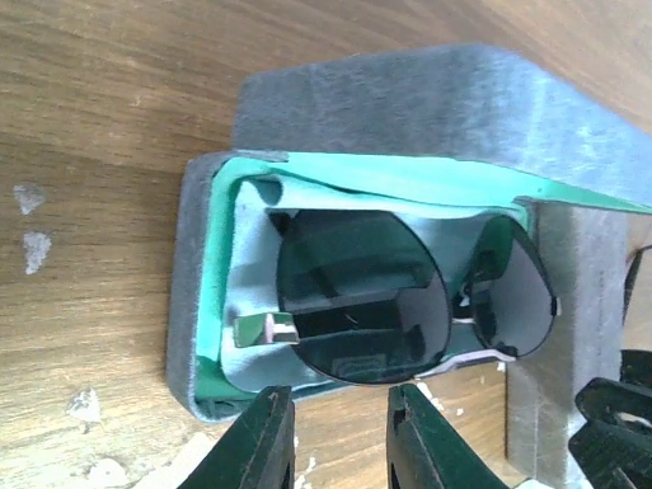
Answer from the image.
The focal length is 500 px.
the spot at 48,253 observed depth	10.9 cm
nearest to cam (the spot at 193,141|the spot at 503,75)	the spot at 503,75
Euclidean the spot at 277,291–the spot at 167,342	3.1 cm
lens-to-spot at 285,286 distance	13.3 cm
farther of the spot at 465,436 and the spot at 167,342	the spot at 465,436
